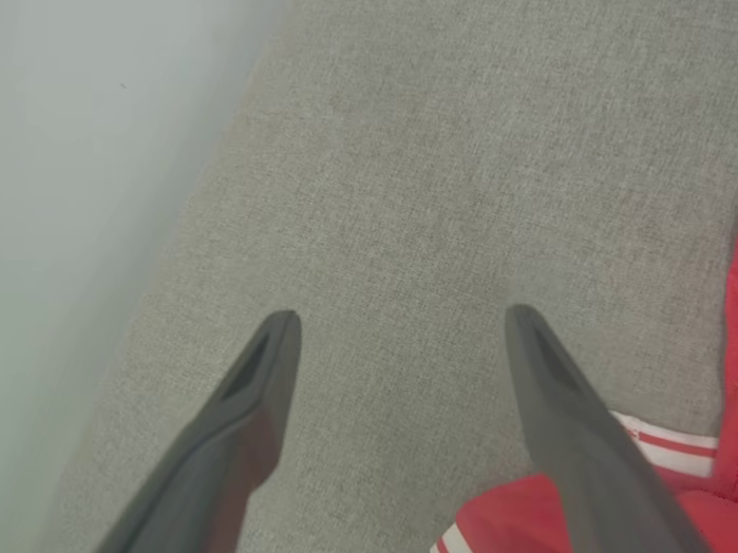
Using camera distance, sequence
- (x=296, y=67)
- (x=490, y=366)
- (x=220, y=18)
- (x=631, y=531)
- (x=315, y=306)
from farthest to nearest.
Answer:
(x=220, y=18) → (x=296, y=67) → (x=315, y=306) → (x=490, y=366) → (x=631, y=531)

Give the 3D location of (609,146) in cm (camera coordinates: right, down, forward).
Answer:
(11.2, -6.1, 23.2)

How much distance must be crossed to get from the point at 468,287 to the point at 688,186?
0.11 metres

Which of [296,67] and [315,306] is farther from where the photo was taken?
[296,67]

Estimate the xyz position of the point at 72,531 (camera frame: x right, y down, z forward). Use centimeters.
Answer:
(-16.4, 14.1, 29.7)

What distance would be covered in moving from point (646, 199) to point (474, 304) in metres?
0.09

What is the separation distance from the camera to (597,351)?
0.21m

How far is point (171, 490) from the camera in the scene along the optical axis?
0.228ft

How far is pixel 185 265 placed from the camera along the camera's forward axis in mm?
318

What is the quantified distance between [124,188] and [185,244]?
0.581 feet

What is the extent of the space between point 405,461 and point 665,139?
188 mm

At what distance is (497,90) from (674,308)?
5.47 inches

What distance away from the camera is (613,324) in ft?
0.69

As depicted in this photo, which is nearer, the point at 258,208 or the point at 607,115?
the point at 607,115

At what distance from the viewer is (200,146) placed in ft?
1.68

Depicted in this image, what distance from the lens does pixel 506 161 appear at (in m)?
0.25

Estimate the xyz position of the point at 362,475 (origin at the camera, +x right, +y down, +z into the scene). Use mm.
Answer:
(-3, 90, 234)

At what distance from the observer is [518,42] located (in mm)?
266

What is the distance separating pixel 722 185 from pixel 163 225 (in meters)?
0.45

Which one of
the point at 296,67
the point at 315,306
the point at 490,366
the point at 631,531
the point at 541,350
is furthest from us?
the point at 296,67

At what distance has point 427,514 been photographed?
218mm

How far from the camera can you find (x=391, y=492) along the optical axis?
227 mm

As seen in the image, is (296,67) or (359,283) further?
(296,67)
